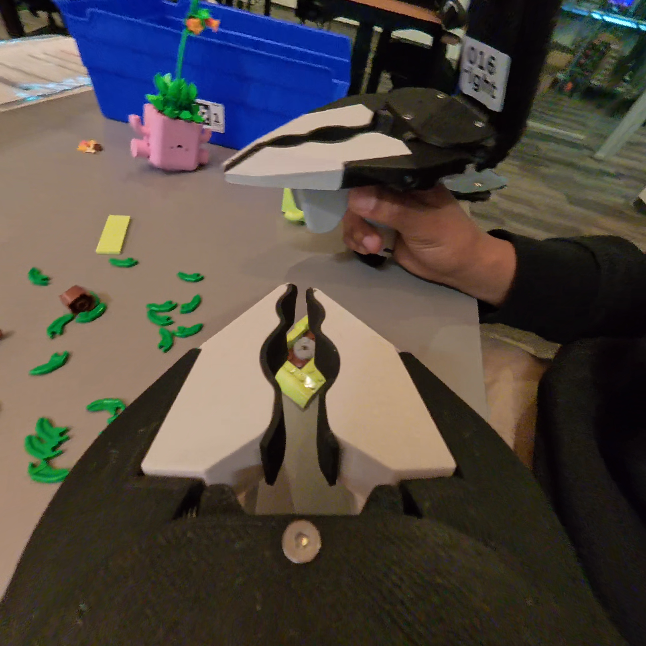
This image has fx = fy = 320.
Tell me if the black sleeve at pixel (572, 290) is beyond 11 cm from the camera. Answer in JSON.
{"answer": true}
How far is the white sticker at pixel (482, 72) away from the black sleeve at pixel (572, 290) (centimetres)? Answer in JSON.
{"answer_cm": 17.4}
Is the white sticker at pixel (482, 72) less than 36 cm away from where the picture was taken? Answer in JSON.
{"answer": true}
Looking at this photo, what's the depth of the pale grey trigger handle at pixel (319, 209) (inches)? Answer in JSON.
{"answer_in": 8.1}
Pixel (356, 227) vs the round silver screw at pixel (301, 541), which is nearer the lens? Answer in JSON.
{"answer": "round silver screw at pixel (301, 541)"}
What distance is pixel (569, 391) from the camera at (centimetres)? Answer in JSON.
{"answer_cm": 22.2}
